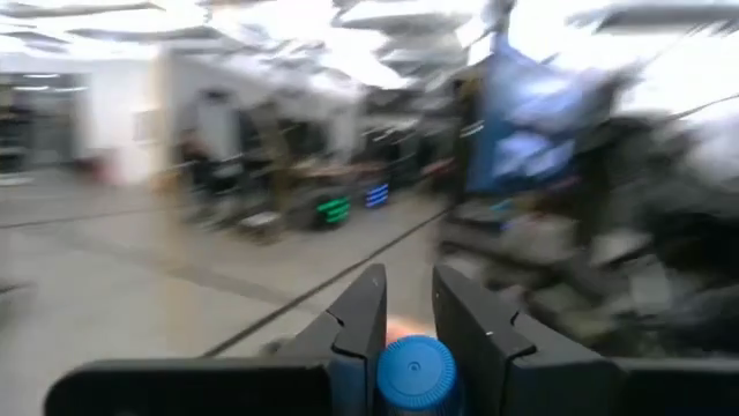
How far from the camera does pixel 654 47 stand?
128.71 inches

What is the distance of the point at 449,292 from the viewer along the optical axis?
0.281 feet

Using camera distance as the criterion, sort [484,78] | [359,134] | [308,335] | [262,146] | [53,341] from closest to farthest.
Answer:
[308,335] < [484,78] < [53,341] < [262,146] < [359,134]

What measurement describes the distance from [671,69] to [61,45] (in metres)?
7.043

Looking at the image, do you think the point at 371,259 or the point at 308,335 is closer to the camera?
the point at 308,335

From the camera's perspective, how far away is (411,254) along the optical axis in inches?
165.39

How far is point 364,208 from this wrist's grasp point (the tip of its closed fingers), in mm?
5947

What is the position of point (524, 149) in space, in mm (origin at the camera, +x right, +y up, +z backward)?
(445, 182, -1092)

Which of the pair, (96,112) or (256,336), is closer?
(256,336)

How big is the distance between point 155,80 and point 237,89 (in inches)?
44.83

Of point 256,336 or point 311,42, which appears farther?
point 311,42

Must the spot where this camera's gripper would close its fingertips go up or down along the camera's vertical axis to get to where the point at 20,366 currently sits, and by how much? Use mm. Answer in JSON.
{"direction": "down", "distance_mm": 724}

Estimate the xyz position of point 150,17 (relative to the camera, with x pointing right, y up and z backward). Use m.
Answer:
(-2.921, 2.550, -4.873)

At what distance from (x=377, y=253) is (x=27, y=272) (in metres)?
2.968

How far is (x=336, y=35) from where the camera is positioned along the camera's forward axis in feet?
16.708

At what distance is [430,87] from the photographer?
5383mm

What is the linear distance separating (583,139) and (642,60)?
3766mm

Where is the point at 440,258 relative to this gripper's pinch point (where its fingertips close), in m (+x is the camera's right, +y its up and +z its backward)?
(0.196, -0.122, -1.025)

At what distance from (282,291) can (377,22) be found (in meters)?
3.768

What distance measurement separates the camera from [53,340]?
2011mm

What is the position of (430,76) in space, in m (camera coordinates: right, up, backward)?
(0.822, 1.926, -5.336)

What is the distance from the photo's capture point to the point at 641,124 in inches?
15.44

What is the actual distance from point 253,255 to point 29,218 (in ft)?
8.736

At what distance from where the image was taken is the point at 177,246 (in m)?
3.713

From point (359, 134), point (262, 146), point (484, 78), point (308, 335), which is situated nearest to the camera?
point (308, 335)

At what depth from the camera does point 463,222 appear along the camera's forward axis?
1.096 metres

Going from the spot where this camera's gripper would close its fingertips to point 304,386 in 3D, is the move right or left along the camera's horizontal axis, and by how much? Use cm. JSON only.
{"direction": "left", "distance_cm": 1.7}
